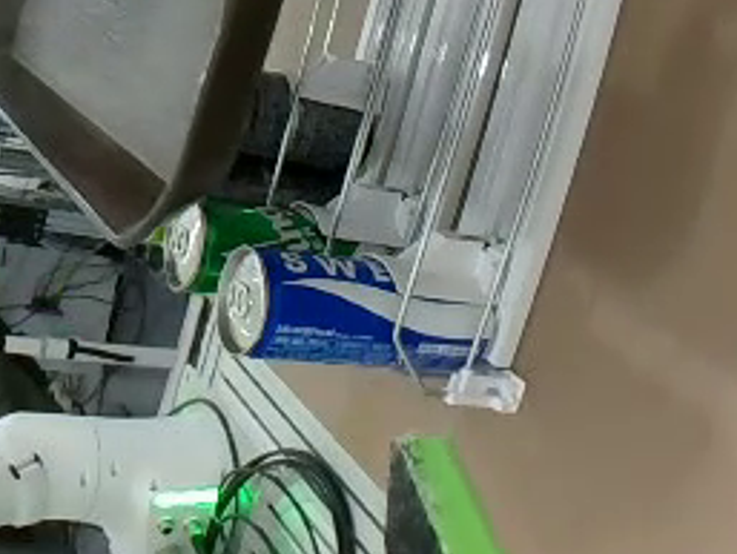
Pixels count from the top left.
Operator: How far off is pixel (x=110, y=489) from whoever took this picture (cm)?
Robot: 100.6 cm.
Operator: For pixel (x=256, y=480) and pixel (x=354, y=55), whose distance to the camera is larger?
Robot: Pixel (x=256, y=480).
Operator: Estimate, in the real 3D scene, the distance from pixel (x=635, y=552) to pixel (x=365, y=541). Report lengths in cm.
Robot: 45.8 cm.
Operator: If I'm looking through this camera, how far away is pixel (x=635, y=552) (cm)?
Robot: 44.7 cm.
